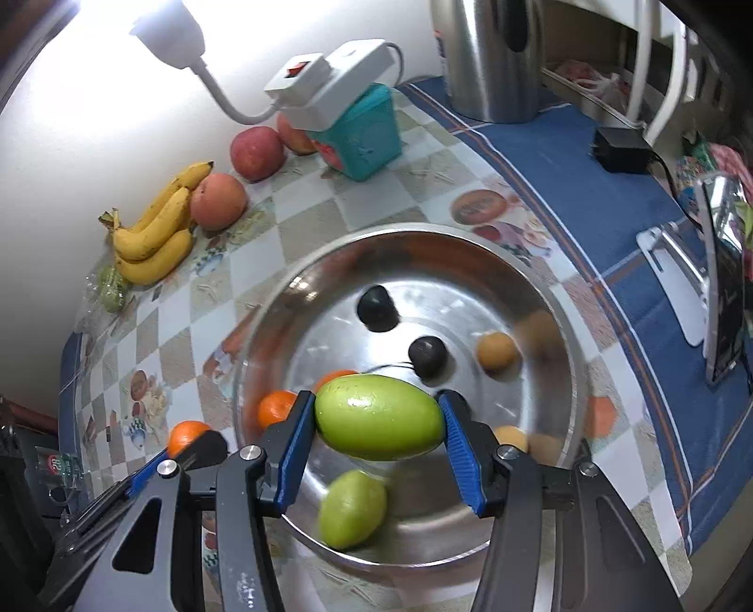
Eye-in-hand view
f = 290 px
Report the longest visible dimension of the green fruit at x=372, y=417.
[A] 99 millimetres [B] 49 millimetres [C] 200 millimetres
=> B
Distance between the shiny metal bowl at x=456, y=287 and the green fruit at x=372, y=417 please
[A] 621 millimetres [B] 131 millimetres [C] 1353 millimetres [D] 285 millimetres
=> B
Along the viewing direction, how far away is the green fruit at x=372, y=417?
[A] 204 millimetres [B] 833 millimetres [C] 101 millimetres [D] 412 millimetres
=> C
